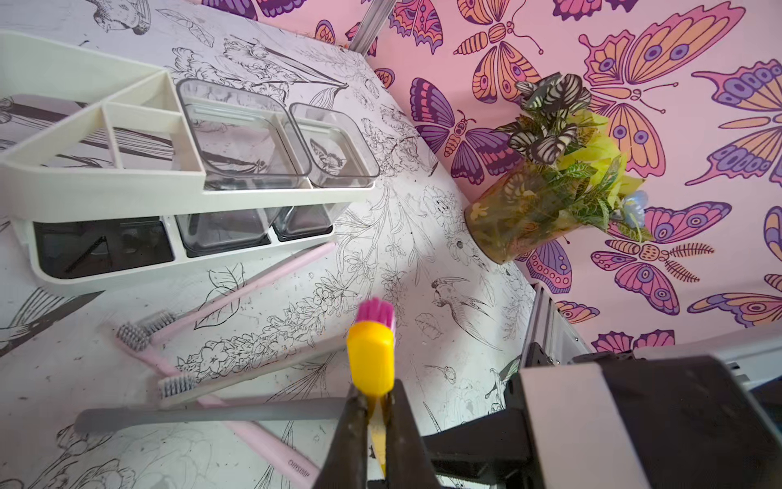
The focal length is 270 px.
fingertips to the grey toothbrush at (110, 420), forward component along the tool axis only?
3.5 centimetres
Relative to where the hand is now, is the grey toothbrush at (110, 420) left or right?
left
